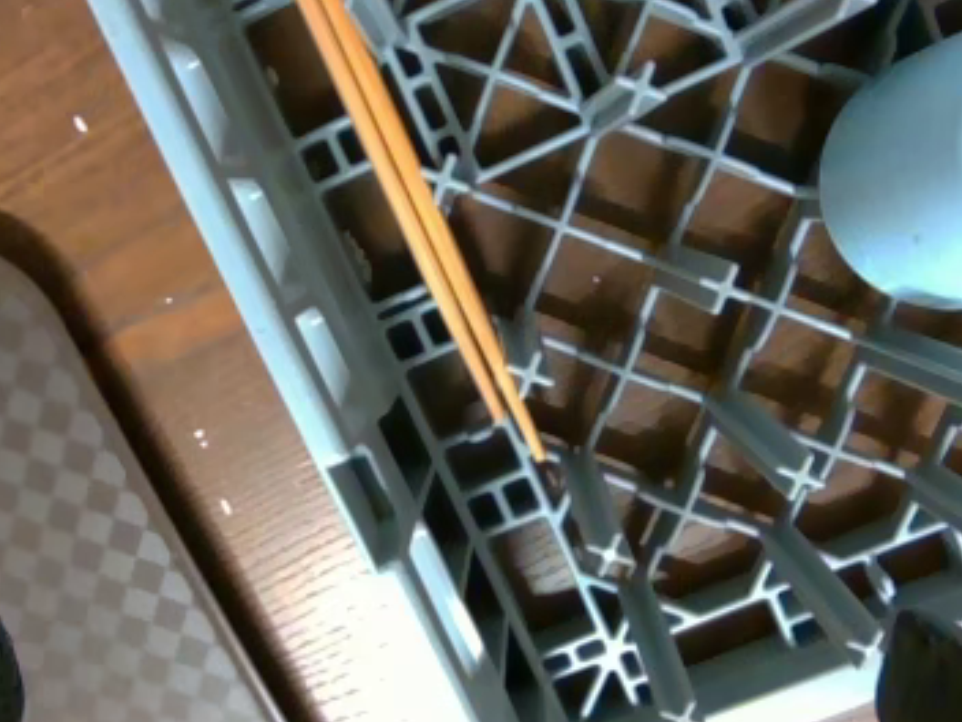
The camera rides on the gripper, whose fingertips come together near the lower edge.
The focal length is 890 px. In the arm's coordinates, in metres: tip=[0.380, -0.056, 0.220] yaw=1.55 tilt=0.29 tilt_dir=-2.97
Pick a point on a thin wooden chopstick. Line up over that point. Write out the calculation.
Thin wooden chopstick: pixel (373, 99)
Going straight down, the gripper lands at: (468, 379)
Error right in the picture ~ -0.031 m
Error up in the picture ~ 0.090 m
Picture right, in the arm's axes = (cos(yaw), sin(yaw)) = (cos(1.55), sin(1.55)) = (0.021, 1.000)
Picture up, in the arm's axes = (-sin(yaw), cos(yaw)) = (-1.000, 0.021)
Move = error right * picture right + error up * picture up = -0.031 * (0.021, 1.000) + 0.090 * (-1.000, 0.021) = (-0.091, -0.029) m
Goal = tip + move = (0.380, -0.056) + (-0.091, -0.029) = (0.289, -0.085) m
Length of the move = sqrt((-0.091)**2 + (-0.029)**2) = 0.096 m
Lined up already (within 0.02 m)? 0.096 >= 0.02, so no
